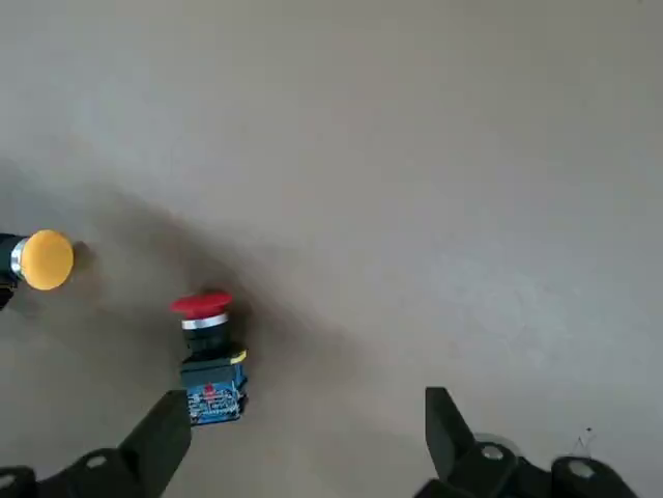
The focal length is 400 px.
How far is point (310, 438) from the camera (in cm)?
26.8
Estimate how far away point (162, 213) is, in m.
0.273
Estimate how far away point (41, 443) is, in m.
0.270
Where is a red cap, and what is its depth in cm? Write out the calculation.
Location: (208, 305)
Edges: (172, 310), (230, 302)
Size in pixels = sqrt((230 - 172)^2 + (310 - 302)^2) = 59 px
Real size: about 3.5 cm
Distance = focal length * real size / size in pixels = 400 * 3.5 / 59 = 23.7 cm
